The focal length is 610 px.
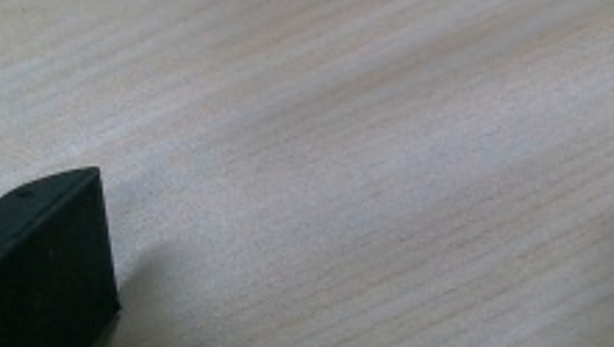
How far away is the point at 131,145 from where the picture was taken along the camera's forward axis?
14.0cm

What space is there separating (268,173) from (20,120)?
6.0 cm

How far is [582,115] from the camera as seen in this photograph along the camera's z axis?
138 millimetres

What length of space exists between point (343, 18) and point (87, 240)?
9.1cm

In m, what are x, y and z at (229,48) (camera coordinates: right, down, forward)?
(-0.019, -0.031, 0.151)

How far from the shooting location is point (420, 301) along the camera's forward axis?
0.121 metres

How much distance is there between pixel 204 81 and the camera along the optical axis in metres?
0.147

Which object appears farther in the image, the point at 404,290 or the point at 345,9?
the point at 345,9

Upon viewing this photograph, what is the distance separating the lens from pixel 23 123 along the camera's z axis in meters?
0.145

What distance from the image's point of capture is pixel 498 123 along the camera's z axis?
5.43 inches

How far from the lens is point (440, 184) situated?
0.434 ft

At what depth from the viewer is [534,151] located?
0.134 meters

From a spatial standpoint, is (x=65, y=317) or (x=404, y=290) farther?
(x=404, y=290)

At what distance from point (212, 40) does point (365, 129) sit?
0.150 ft

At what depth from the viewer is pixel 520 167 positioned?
13.3cm

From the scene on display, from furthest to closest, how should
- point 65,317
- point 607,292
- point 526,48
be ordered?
1. point 526,48
2. point 607,292
3. point 65,317

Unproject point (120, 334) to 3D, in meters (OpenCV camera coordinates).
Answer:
(-0.036, 0.032, 0.121)

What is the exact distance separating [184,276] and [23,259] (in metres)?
0.054

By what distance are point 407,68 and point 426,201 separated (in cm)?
3.5

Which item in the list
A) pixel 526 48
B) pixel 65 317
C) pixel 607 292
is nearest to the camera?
pixel 65 317

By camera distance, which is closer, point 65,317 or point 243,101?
point 65,317

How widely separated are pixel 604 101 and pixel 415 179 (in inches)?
1.99

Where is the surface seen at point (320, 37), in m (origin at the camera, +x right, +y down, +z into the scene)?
(0.004, -0.034, 0.151)
